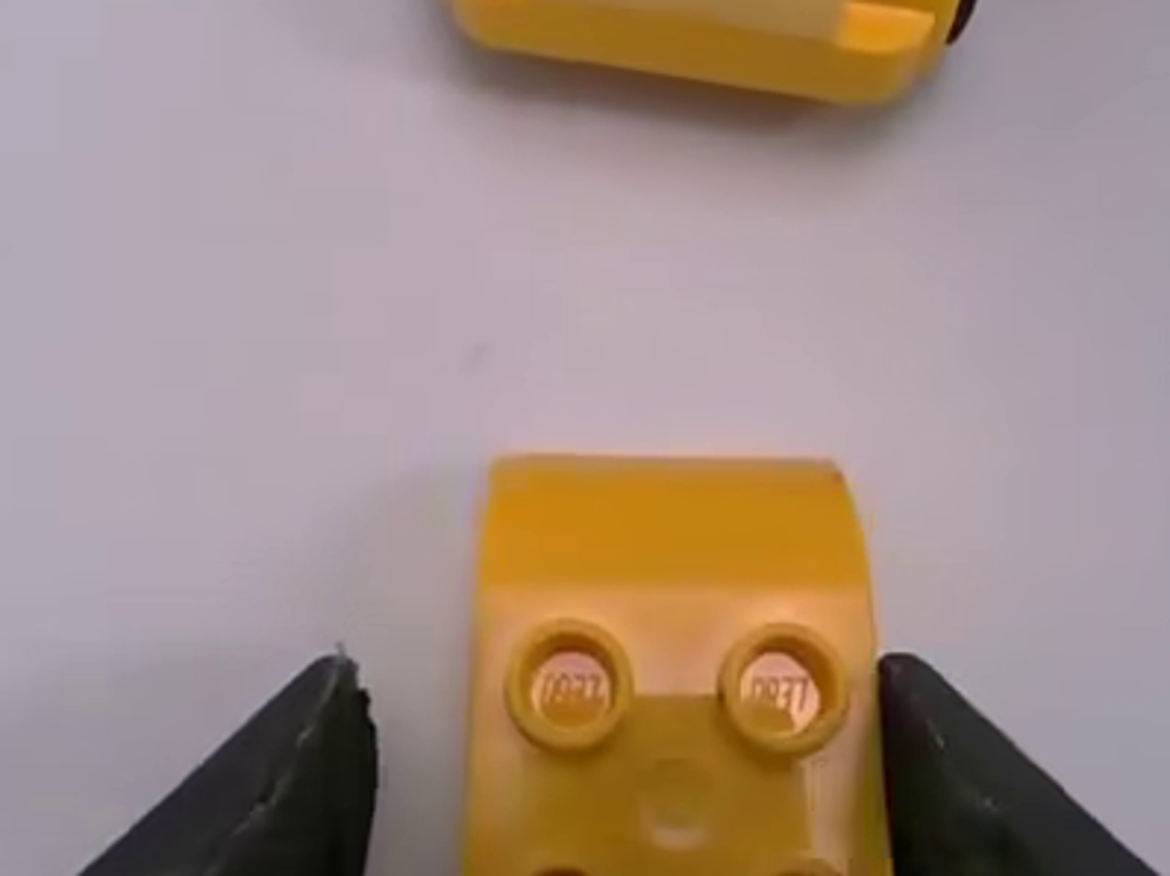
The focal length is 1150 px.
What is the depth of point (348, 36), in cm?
14.1
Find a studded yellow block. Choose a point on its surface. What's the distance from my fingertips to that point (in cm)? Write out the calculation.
Where the fingertips would meet: pixel (607, 721), depth ≈ 9.5 cm
Studded yellow block: pixel (677, 836), depth ≈ 8.2 cm
Ahead = object depth - fingertip depth = 8.2 - 9.5 = -1.3 cm
Right of the fingertips ≈ 0.5 cm
Down from the fingertips ≈ 0.3 cm
Distance = √(ahead² + right² + down²) = √((-1.3)² + 0.5² + 0.3²) = 1.4 cm
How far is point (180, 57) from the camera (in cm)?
14.0
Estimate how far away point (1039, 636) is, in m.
0.112
